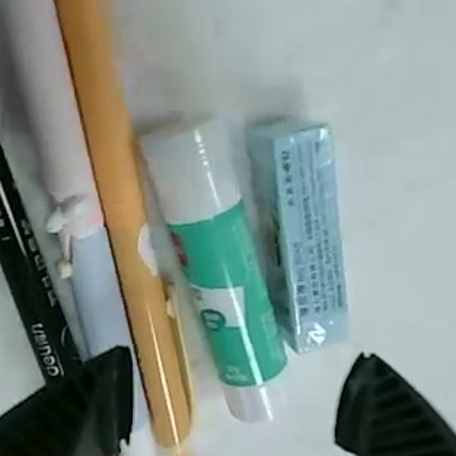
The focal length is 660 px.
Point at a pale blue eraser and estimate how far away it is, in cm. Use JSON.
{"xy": [305, 230], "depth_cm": 17.0}
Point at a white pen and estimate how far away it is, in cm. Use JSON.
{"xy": [50, 143], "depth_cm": 15.9}
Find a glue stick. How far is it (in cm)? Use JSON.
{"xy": [220, 260], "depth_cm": 16.7}
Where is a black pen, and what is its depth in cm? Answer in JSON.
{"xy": [6, 236], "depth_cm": 16.1}
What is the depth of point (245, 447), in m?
0.200
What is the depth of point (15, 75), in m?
0.161
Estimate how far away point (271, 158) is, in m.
0.166
